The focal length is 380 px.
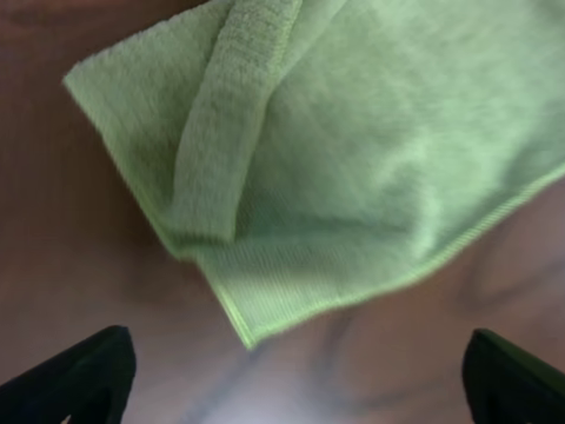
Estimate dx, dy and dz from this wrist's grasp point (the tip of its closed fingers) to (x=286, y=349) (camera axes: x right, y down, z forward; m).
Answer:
(0.000, 0.034, 0.093)

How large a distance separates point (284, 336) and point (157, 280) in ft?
0.219

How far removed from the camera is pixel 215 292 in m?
0.178

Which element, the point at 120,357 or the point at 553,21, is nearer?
the point at 120,357

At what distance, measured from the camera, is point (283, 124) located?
0.653ft

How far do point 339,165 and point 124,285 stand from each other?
12.1 centimetres

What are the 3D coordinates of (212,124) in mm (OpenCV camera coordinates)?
(-32, -40, 177)

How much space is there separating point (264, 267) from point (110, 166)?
87 millimetres

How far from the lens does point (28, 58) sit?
0.598 feet

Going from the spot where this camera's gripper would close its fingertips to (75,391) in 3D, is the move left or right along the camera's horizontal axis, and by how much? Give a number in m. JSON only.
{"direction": "left", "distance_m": 0.042}

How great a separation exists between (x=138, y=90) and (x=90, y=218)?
0.210 feet

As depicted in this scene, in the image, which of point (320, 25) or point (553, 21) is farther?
point (553, 21)

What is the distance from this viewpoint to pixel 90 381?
78mm

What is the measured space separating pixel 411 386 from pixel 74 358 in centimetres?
17.5

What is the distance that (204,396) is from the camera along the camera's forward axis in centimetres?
17.9

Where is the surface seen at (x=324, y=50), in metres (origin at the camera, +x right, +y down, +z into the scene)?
(0.023, -0.089, 0.209)

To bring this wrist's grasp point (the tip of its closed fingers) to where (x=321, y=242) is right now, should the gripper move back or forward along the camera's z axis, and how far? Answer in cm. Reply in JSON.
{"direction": "forward", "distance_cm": 9.6}

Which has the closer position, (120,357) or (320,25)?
(120,357)

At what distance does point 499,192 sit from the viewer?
0.220 meters

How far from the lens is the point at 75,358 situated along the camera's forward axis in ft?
0.249

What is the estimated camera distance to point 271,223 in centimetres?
19.0

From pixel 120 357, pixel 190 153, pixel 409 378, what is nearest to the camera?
pixel 120 357

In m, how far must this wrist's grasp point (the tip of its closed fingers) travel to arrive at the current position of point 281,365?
0.101

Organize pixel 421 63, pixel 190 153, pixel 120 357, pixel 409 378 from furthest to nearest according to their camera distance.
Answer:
pixel 421 63
pixel 409 378
pixel 190 153
pixel 120 357

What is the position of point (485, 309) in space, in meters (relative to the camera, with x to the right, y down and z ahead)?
(0.115, 0.055, 0.211)

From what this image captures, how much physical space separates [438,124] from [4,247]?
0.746ft

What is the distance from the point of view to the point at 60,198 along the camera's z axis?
7.01 inches
